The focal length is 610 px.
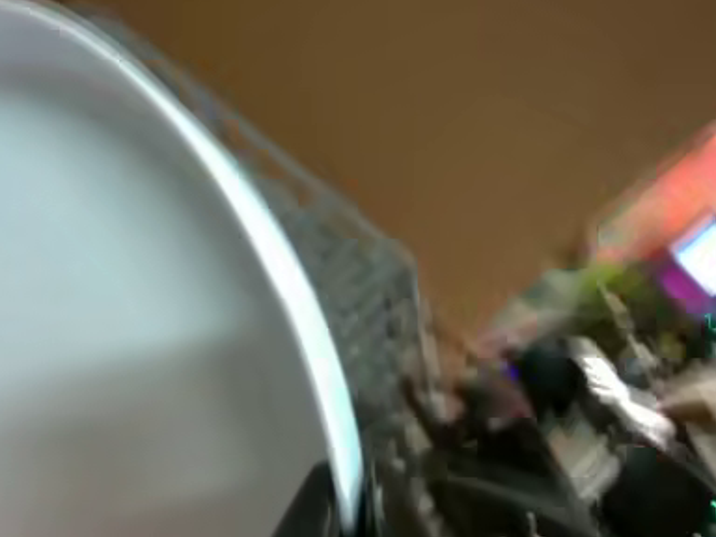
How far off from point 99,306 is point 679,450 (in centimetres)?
37.2

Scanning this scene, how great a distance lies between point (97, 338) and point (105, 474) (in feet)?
0.094

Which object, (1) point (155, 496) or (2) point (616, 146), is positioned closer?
(1) point (155, 496)

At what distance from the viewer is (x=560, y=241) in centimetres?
91.4

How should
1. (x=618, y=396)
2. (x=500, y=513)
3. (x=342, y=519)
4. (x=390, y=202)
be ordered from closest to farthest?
(x=342, y=519), (x=500, y=513), (x=618, y=396), (x=390, y=202)

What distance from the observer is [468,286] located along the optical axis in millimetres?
947

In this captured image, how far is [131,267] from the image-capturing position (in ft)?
0.379

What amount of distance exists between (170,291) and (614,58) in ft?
2.709

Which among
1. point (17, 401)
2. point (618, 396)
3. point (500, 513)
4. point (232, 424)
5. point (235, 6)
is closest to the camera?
point (232, 424)

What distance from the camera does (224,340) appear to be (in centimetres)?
10.9

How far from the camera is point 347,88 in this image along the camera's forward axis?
81.7 centimetres

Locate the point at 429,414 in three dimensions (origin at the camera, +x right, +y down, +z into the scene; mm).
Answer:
(49, 100, 411)

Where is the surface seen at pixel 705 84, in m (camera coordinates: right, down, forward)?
(0.466, -0.246, 0.807)

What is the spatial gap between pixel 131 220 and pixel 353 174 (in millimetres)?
767

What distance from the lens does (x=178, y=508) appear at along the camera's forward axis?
0.117 meters

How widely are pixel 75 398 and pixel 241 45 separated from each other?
75.0 centimetres

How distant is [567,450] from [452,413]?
0.078 meters

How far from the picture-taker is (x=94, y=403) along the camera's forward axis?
124mm

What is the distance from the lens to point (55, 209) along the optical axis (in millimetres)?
119

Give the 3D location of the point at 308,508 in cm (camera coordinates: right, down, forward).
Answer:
(-0.6, 3.0, 7.5)

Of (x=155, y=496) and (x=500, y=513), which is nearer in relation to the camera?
(x=155, y=496)

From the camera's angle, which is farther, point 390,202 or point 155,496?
point 390,202

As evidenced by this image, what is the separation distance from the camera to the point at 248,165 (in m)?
0.744
